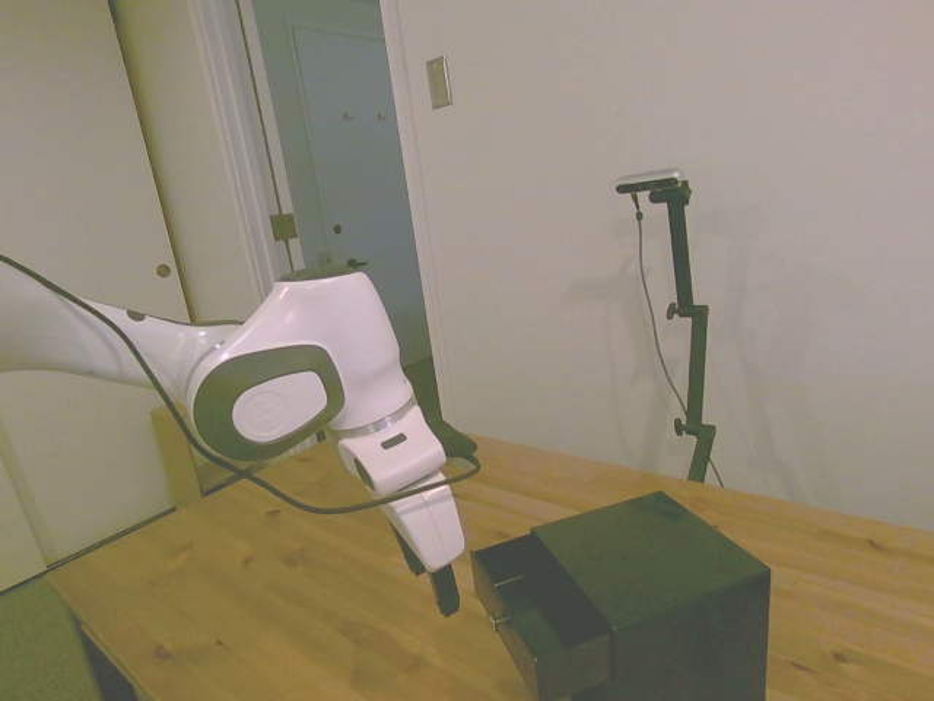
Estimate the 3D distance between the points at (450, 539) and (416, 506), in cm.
4.2
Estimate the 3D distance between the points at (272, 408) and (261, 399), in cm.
1.0
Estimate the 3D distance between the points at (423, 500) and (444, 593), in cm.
13.0
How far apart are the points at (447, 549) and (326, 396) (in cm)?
15.9
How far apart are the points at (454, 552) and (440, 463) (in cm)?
7.5
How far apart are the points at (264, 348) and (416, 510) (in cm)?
17.2
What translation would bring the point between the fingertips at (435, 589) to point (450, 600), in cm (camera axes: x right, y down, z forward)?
1.7, -1.0, -5.1
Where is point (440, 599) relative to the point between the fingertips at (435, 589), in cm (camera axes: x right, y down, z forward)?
0.7, -1.5, -5.8
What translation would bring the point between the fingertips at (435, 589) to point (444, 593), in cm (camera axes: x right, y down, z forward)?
1.1, -2.0, -5.8
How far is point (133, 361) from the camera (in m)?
0.478
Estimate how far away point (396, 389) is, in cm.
49.2
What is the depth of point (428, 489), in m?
0.462
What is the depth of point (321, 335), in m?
0.449
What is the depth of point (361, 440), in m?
0.483
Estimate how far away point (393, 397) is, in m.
0.488
